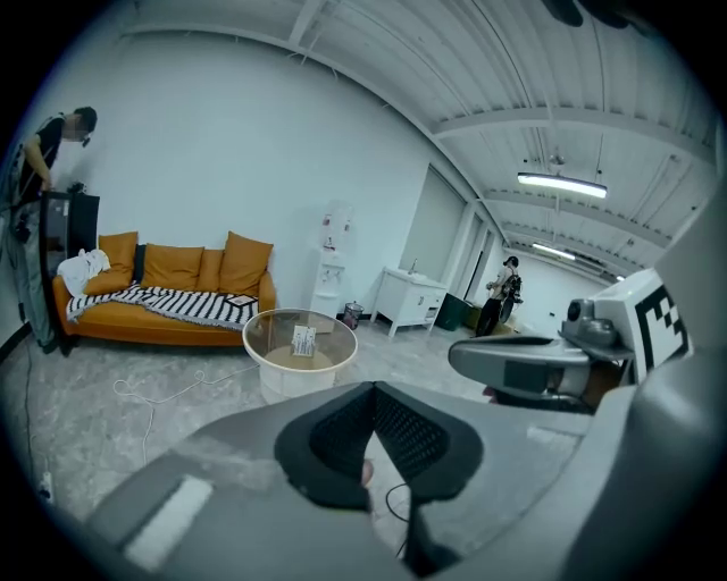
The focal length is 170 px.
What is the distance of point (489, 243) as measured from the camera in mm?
3721

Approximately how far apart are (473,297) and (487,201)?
2.285 meters

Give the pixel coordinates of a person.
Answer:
(46, 149)

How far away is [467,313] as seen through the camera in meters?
3.012

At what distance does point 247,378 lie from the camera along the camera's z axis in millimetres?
876

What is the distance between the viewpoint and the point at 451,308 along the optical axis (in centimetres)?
265.7

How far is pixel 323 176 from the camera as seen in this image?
4.574ft

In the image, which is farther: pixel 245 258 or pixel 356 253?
pixel 356 253

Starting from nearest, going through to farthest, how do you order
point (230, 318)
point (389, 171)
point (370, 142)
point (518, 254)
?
point (230, 318), point (370, 142), point (389, 171), point (518, 254)

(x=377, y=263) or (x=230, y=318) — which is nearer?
(x=230, y=318)

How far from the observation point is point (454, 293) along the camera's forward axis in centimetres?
364.0

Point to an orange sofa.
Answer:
(148, 322)

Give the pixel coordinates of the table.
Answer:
[259,344]

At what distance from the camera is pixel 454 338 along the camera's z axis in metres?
2.500

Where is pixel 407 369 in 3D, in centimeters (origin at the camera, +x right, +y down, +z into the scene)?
(36.7, 70.7, 147.8)

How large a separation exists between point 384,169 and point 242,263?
1.717 m

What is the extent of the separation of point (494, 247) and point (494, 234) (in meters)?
0.372

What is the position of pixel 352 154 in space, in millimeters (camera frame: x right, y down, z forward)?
(-146, -1391, 1448)

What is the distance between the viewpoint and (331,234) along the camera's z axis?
4.493 feet

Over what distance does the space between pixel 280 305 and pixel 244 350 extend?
593mm
